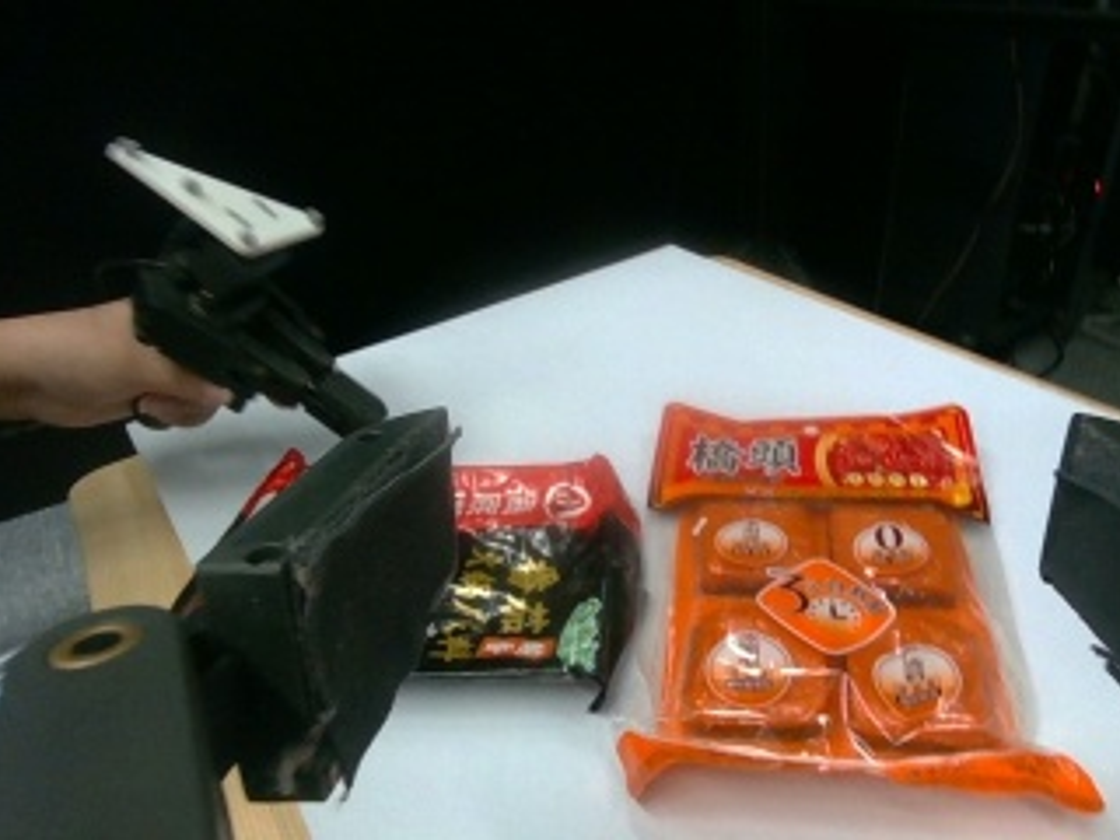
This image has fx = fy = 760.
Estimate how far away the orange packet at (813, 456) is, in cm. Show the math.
Physical span ≈ 18.4 cm
Endpoints: (658, 450), (976, 463)
Span in pixels = √((976 - 658)² + (463 - 450)²) = 318 px
Distance = focal length × physical span / span in pixels = 760 × 18.4 / 318 = 44.0 cm
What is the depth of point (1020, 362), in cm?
179.3
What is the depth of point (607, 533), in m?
0.381
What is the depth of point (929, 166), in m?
1.471
